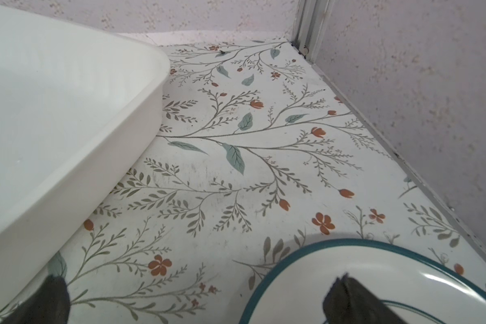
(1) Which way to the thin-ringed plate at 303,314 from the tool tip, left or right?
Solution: right
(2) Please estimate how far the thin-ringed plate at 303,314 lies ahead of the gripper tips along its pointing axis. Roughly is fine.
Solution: 4 cm
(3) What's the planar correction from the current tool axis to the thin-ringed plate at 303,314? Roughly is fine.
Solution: 6 cm right, 8 cm down
